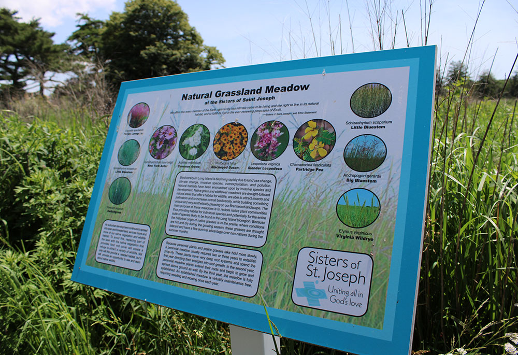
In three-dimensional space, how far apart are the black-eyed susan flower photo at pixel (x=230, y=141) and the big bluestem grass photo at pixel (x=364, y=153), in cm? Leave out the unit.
32.2
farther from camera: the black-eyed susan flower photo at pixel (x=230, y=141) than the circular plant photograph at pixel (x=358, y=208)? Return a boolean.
True
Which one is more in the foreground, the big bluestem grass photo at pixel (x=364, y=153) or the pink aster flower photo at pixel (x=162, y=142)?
big bluestem grass photo
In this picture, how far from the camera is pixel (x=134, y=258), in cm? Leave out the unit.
104.4
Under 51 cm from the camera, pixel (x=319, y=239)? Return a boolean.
False
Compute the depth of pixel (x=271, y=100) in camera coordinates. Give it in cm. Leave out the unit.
99.1
